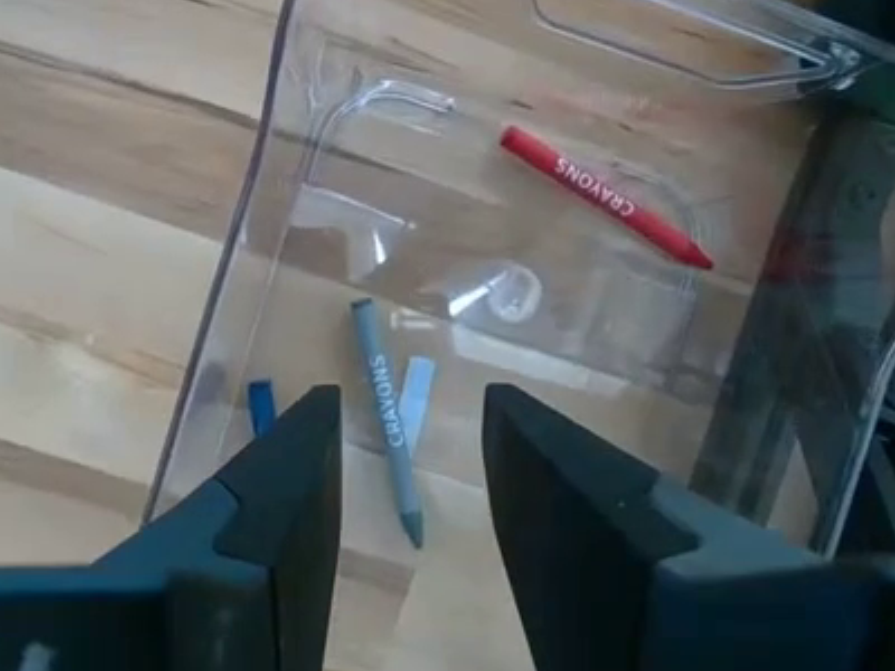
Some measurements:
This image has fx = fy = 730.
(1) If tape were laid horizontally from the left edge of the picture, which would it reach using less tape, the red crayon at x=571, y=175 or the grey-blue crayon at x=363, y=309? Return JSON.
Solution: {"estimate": "the grey-blue crayon"}
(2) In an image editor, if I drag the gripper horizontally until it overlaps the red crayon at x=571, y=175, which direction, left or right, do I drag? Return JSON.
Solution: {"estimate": "right"}
